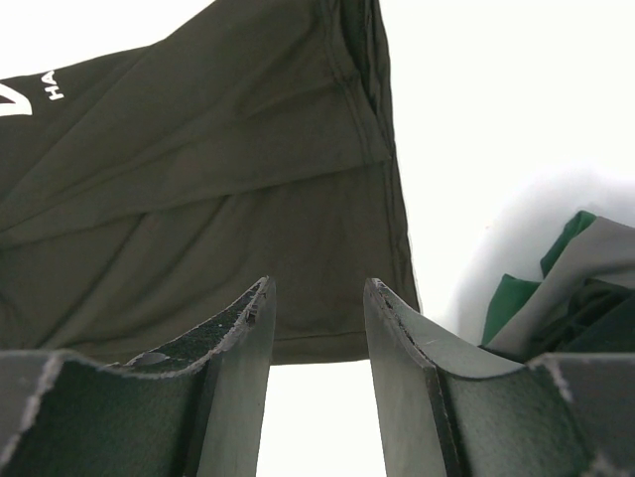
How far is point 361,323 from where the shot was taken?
318 mm

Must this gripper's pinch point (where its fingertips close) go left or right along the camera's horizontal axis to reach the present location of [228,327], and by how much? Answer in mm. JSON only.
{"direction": "left", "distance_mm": 22}

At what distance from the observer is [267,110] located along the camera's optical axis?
0.990 ft

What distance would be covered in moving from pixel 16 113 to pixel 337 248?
325 mm

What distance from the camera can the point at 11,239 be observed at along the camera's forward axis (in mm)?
380

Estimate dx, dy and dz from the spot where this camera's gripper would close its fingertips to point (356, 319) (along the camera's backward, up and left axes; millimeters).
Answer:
(-169, -47, -30)

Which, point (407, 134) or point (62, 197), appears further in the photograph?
point (62, 197)

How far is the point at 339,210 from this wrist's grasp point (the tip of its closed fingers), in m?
0.163

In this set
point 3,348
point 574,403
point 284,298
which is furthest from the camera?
point 3,348

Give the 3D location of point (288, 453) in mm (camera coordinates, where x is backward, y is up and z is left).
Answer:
(-357, -196, 31)

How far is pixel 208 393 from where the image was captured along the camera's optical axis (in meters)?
0.066

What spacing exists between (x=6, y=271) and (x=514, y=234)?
0.474 m

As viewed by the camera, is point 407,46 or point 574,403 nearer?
point 574,403

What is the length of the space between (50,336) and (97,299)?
76mm

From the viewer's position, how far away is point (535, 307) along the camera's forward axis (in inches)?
10.08

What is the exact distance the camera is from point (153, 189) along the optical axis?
33.7 cm

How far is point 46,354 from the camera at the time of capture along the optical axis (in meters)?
0.035

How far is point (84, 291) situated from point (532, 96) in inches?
16.43

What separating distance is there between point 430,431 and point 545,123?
0.272m

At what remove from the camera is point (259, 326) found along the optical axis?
11.4 centimetres

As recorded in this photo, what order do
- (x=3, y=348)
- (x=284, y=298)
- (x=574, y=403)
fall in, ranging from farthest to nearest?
1. (x=3, y=348)
2. (x=284, y=298)
3. (x=574, y=403)

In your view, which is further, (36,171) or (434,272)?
(36,171)

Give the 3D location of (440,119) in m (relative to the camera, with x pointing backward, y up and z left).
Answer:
(-0.282, 0.089, -0.086)

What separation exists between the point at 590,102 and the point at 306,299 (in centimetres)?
25.1

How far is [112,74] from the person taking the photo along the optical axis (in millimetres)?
327

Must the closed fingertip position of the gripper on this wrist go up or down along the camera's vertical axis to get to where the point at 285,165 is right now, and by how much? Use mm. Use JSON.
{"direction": "up", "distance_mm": 77}

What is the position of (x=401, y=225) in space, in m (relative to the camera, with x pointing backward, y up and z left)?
(-0.299, 0.012, -0.061)
